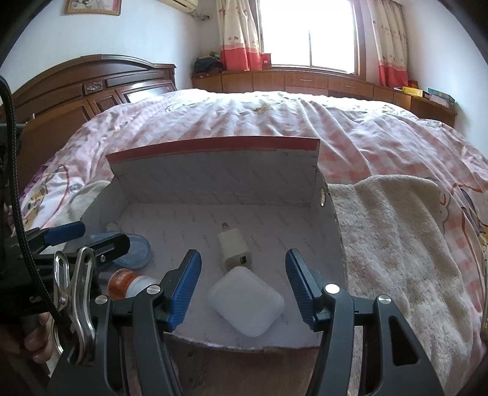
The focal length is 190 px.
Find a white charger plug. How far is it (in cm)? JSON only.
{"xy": [235, 253], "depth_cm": 15.3}
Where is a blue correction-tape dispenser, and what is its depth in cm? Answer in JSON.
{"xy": [137, 250], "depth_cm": 17.6}
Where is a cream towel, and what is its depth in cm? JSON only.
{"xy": [396, 244], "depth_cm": 15.1}
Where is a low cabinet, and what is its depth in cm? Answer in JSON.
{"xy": [305, 82], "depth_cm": 177.0}
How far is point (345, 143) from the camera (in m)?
0.29
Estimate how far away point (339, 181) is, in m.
0.25
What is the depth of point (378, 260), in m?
0.15
